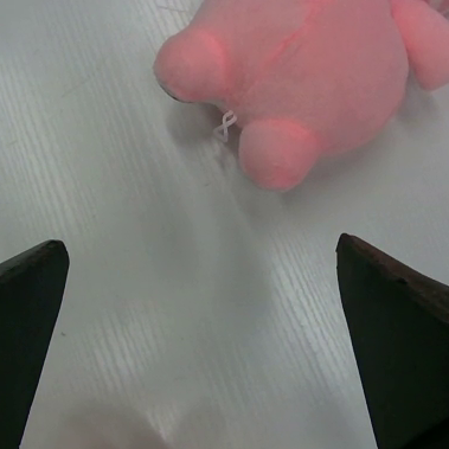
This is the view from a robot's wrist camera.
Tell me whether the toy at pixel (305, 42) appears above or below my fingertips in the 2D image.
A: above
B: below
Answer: A
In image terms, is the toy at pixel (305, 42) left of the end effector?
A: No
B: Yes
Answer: A
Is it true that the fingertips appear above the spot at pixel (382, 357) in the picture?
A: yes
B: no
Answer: A
